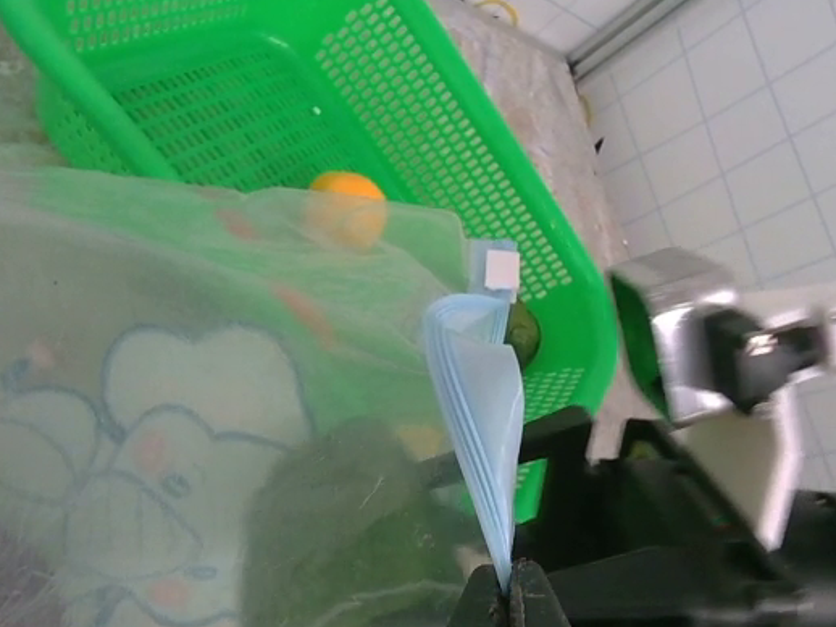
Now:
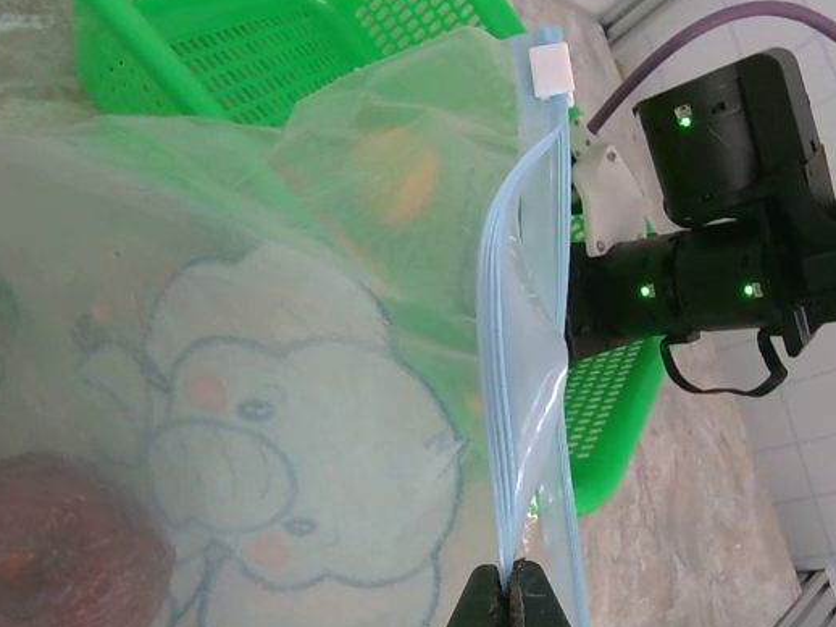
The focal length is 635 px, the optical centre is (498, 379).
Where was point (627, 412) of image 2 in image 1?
hidden
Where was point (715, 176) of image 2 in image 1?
moved
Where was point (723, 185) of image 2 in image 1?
moved
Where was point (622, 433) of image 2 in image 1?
hidden
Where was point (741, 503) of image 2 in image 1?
hidden
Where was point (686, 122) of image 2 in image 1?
moved
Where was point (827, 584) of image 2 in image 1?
hidden
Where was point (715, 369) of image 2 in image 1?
hidden
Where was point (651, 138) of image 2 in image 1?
moved
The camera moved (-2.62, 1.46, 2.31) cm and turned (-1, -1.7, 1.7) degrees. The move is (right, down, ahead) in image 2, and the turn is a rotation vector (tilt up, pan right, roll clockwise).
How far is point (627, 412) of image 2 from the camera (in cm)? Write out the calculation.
In image 1: hidden, so can't triangulate
Depth by eye ≈ 38.2 cm
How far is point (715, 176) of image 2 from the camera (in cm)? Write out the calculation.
In image 1: it moved, so can't triangulate
Depth by eye ≈ 26.9 cm
